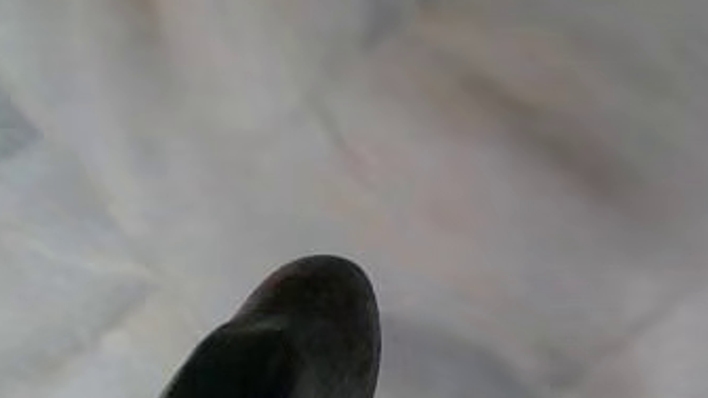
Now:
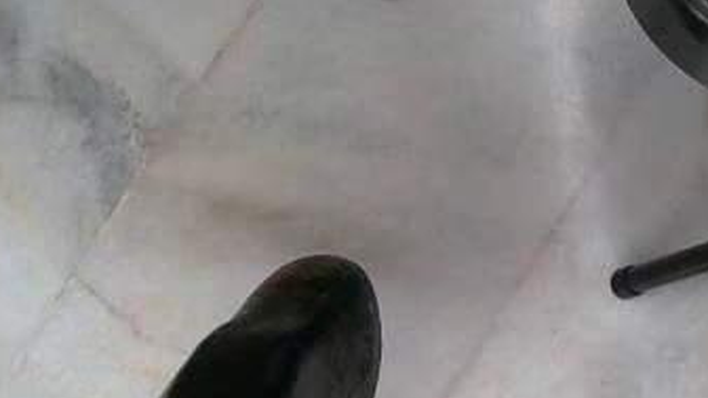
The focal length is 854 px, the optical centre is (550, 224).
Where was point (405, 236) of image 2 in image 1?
[640, 169]
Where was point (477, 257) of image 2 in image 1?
[703, 212]
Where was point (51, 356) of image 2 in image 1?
[269, 166]
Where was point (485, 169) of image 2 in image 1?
out of view
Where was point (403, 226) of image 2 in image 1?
[641, 159]
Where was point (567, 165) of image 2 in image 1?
out of view
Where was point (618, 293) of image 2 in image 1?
out of view
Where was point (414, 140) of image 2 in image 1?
[677, 82]
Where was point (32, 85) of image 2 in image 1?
out of view
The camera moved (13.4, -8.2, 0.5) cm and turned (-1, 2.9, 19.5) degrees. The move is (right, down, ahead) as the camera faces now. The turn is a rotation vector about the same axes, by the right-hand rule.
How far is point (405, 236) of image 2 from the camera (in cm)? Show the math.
Match in image 1: (640, 169)
Lens distortion: small
Corrected for the turn = (640, 169) rotated by (1, -2.9, -19.5) degrees = (571, 135)
Shift in x = 571 - 405 = 166 px
Pixels from centre = 571 - 550 = 21 px
Depth = (focal length × move right - pixels from centre × move ahead) / shift = (854 × 13.4 - 21 × 0.5) / 166 = (11443.6 - 10.5) / 166 = 11433.1 / 166 = 68.9 cm
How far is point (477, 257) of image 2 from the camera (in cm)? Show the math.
Match in image 1: (703, 212)
Lens distortion: small
Corrected for the turn = (703, 212) rotated by (1, -2.9, -19.5) degrees = (645, 155)
Shift in x = 645 - 477 = 168 px
Pixels from centre = 645 - 550 = 95 px
Depth = (focal length × move right - pixels from centre × move ahead) / shift = (854 × 13.4 - 95 × 0.5) / 168 = (11443.6 - 47.5) / 168 = 11396.1 / 168 = 67.8 cm
